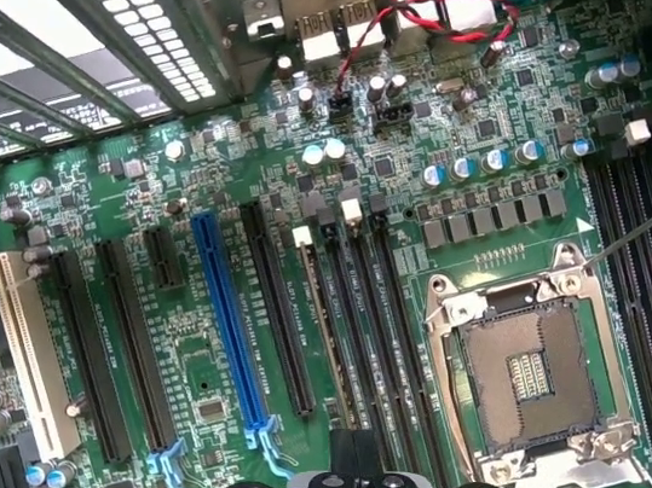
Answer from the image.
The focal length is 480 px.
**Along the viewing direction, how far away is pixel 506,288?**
7.9 in

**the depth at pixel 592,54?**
8.1 in

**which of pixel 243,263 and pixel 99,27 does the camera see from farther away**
pixel 243,263

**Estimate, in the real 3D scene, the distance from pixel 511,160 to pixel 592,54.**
2.2 in

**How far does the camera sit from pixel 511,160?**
8.0 in

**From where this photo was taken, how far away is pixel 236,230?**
7.9 in

